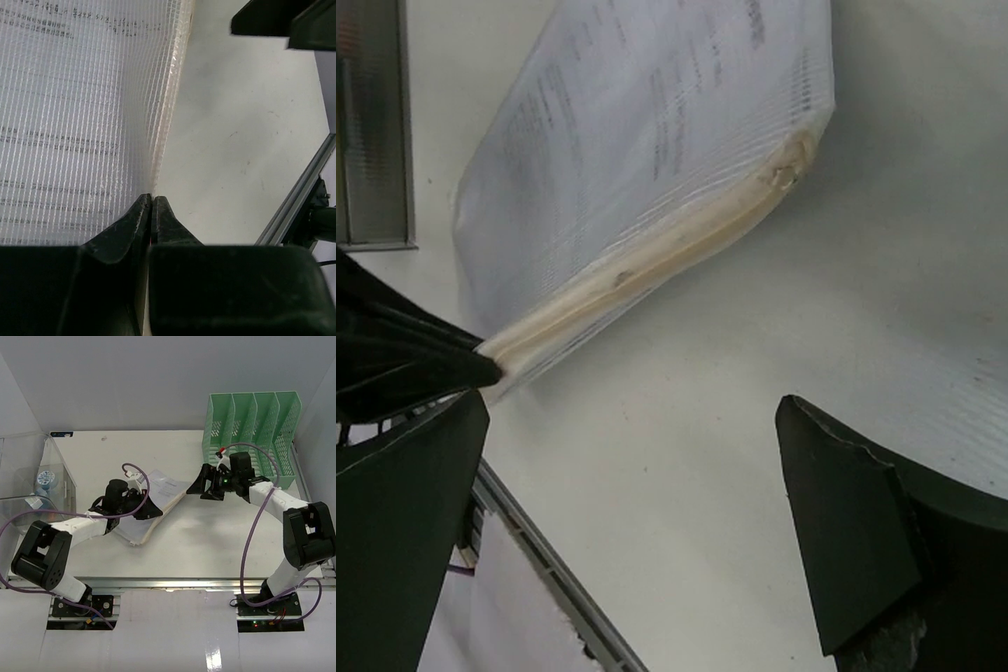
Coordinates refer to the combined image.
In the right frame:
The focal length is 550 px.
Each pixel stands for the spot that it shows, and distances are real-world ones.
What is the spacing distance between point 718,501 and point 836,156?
176 millimetres

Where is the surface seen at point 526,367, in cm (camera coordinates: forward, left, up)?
(25.1, 6.7, -1.5)

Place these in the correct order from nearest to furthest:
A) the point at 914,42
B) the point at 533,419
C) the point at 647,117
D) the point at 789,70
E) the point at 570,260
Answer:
the point at 914,42, the point at 789,70, the point at 647,117, the point at 570,260, the point at 533,419

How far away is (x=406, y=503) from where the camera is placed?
0.326 ft

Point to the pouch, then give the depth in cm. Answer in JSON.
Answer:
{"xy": [655, 154], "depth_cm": 27.3}

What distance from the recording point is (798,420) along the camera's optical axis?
5.15 inches

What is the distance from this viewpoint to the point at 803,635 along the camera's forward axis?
0.852 feet

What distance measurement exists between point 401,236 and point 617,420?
32.6 cm

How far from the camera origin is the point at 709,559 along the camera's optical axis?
29.9 centimetres

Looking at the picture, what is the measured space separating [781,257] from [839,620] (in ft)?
0.53

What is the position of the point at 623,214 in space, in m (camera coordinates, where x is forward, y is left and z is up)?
(0.297, 0.026, 0.065)

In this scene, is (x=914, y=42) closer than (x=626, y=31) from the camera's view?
Yes

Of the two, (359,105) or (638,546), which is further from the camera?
(359,105)

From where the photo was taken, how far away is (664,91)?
264 mm

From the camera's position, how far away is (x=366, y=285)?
0.25 meters

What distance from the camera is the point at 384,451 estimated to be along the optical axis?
0.316 feet

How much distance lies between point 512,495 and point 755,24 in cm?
40.5

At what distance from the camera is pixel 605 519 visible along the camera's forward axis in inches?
14.35
